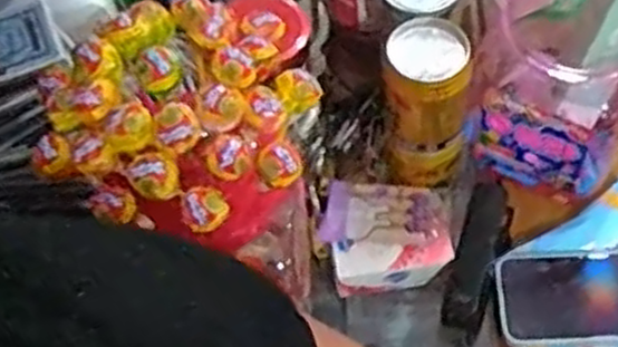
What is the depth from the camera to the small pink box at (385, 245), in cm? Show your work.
Edge pixels: (315, 238), (452, 238)
Physical size across the line of sight ≈ 11.2 cm
Apparent size = 452 - 315 = 137 px
Focal length ≈ 840 px
Depth = focal length · physical size / apparent size = 840 · 11.2 / 137 = 68.7 cm
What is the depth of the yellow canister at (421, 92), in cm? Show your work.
Edge pixels: (427, 17), (427, 187)
Physical size across the line of sight ≈ 13.1 cm
Apparent size = 187 - 17 = 170 px
Depth = focal length · physical size / apparent size = 840 · 13.1 / 170 = 64.7 cm
